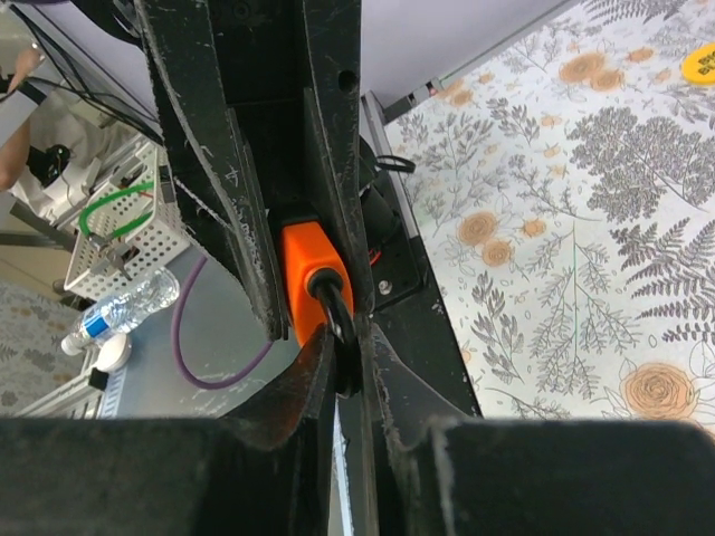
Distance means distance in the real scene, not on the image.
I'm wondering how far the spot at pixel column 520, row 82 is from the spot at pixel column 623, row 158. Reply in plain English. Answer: They're about 18.8 cm apart.
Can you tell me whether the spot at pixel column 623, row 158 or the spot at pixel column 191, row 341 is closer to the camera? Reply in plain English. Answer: It looks like the spot at pixel column 623, row 158 is nearer.
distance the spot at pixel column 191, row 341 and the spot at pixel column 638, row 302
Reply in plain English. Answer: About 50.9 cm.
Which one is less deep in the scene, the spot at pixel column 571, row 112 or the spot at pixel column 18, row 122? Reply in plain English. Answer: The spot at pixel column 571, row 112 is closest.
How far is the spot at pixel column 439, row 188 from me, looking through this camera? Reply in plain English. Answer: It's 53.6 cm away.
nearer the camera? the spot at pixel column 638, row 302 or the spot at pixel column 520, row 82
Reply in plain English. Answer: the spot at pixel column 638, row 302
